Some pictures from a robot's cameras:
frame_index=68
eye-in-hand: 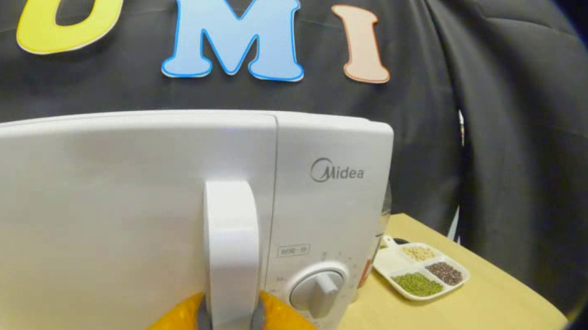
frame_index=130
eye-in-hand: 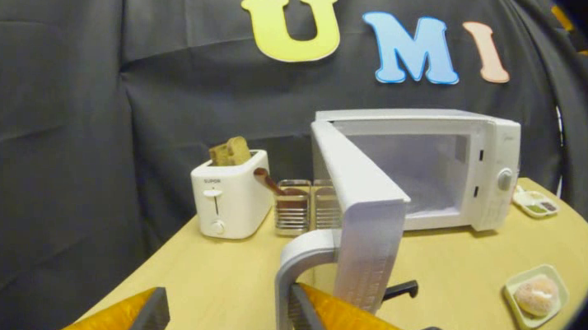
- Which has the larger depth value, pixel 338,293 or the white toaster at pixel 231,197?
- the white toaster at pixel 231,197
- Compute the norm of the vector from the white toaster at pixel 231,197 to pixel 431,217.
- roughly 0.427 m
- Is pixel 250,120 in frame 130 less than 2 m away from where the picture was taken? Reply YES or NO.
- YES
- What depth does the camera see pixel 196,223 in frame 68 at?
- roughly 0.123 m
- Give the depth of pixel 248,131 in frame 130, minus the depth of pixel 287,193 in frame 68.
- 0.721 m
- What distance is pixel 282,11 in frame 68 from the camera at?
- roughly 0.621 m
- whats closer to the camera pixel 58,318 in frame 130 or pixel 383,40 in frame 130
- pixel 58,318 in frame 130
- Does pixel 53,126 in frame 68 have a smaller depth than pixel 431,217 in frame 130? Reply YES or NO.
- YES
